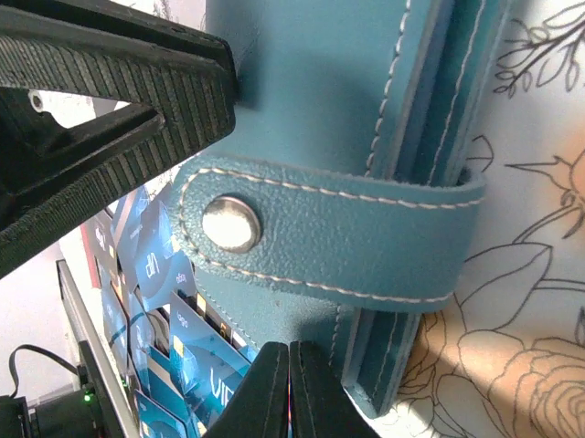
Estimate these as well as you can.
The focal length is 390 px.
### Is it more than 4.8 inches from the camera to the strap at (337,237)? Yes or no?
no

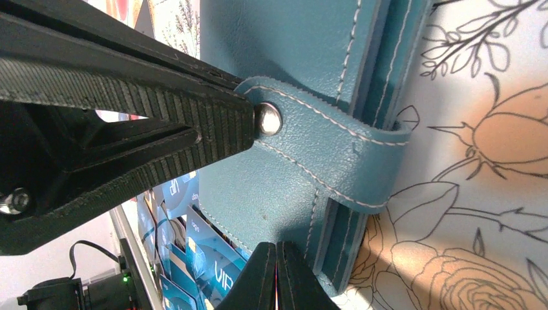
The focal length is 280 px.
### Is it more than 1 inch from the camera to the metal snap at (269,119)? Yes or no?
yes

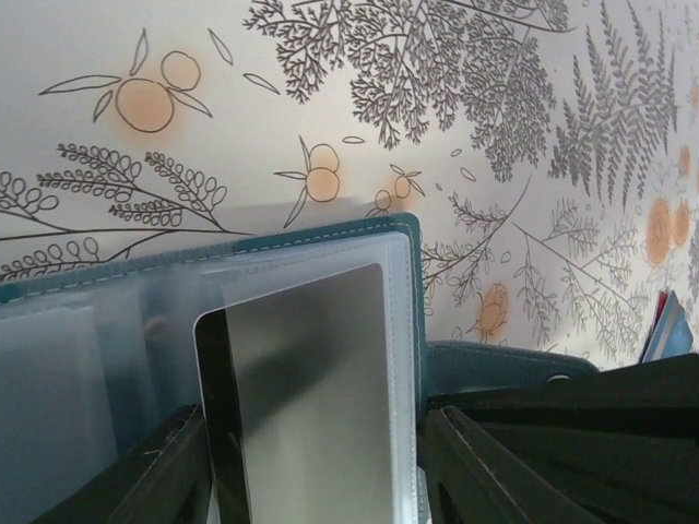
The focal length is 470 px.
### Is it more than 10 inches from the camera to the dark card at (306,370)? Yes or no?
no

